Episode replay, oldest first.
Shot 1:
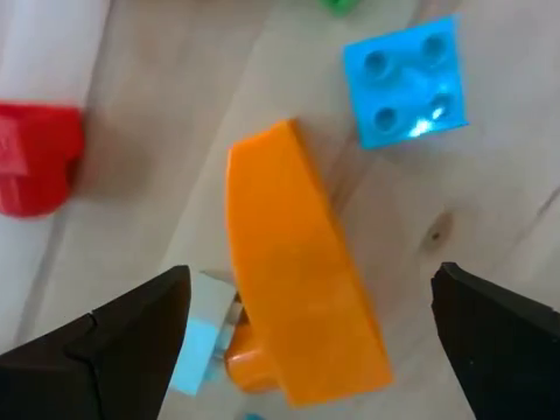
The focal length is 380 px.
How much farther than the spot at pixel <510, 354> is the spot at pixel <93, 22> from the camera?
Something like 6.4 cm.
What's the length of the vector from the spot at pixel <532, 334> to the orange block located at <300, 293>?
~6.6 cm
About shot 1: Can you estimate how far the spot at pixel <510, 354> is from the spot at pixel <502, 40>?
10.4 cm or so.
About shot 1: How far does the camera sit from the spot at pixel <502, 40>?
Approximately 12.6 cm.
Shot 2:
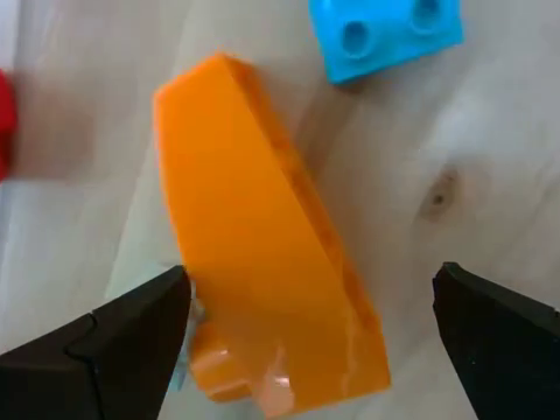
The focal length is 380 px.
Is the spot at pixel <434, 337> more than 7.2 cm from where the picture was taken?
Yes
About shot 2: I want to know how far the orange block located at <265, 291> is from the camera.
9.5 cm, roughly.
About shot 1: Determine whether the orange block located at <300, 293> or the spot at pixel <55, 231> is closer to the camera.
Pretty sure it's the orange block located at <300, 293>.
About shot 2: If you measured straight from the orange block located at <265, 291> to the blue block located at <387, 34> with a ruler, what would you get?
The distance is about 6.7 cm.
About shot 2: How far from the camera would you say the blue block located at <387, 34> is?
It's roughly 8.7 cm from the lens.
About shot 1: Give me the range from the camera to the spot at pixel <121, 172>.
The depth is 15.1 cm.
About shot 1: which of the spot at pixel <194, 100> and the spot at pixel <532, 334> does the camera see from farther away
Farther: the spot at pixel <194, 100>
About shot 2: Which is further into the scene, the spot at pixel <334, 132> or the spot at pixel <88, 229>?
That's the spot at pixel <88, 229>.
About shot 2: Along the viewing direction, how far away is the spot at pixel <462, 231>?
I'd say 11.6 cm.
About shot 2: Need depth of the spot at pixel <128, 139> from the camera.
12.4 cm or so.
